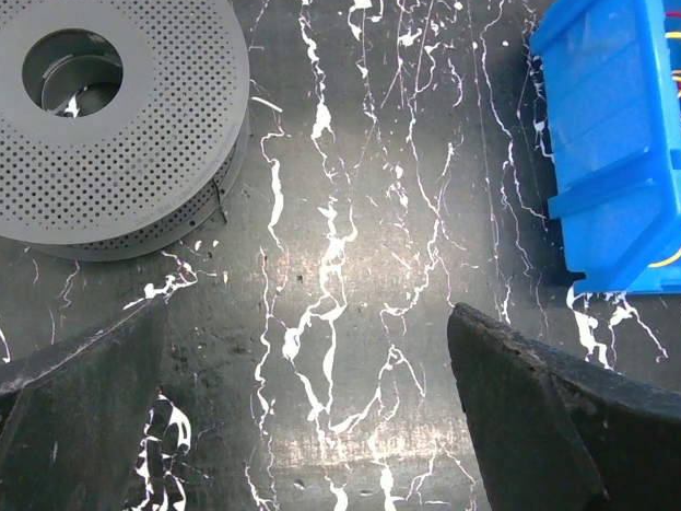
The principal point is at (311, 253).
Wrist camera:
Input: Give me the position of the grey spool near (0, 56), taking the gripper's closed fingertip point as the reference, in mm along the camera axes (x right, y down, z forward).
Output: [-170, -127, 109]
